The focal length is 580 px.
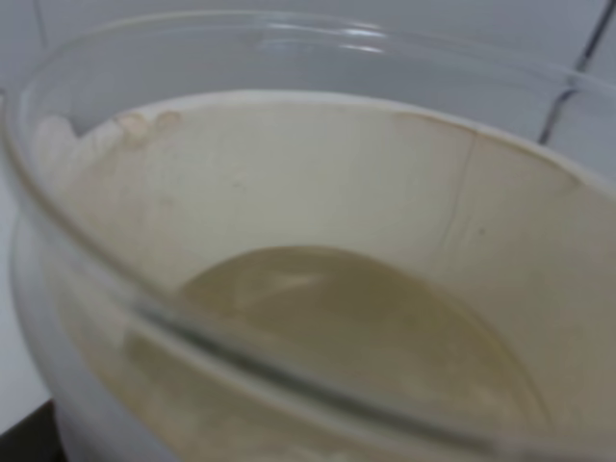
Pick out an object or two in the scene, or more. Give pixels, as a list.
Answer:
- beverage (356, 337)

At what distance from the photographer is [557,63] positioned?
0.954 feet

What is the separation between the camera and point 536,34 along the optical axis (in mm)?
288

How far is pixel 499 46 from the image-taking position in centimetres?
30.0

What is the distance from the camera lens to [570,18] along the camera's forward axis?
0.276 metres

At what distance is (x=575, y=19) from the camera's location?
276 mm

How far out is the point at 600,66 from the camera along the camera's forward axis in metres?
0.281

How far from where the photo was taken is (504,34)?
29.5cm
